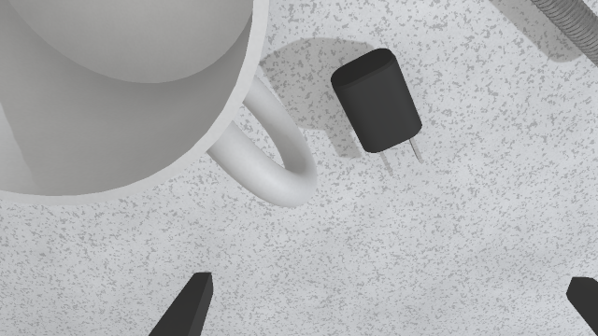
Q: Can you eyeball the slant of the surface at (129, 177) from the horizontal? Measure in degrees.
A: 90
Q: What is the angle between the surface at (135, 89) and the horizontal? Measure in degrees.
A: 86
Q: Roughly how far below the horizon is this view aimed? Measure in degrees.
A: 58
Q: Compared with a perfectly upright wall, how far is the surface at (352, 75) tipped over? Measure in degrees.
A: 0
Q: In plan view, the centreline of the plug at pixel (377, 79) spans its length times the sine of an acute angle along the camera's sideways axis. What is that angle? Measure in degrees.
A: 25
